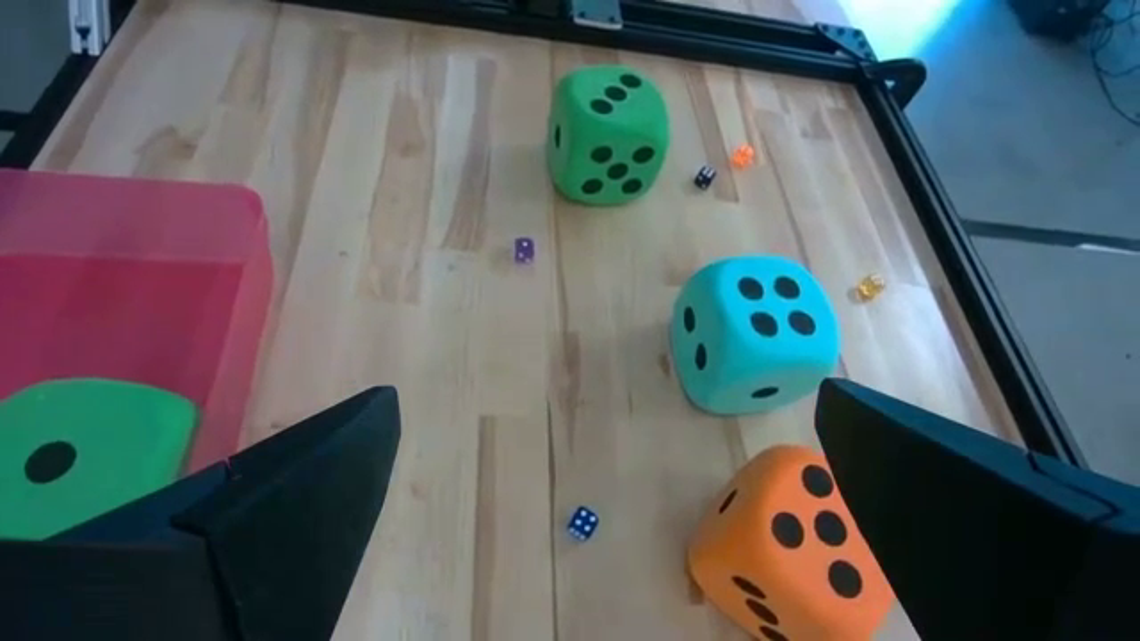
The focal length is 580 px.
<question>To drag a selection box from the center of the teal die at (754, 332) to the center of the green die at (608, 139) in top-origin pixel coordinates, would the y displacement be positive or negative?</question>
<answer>Negative</answer>
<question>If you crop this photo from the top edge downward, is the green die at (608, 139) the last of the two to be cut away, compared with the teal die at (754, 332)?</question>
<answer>No</answer>
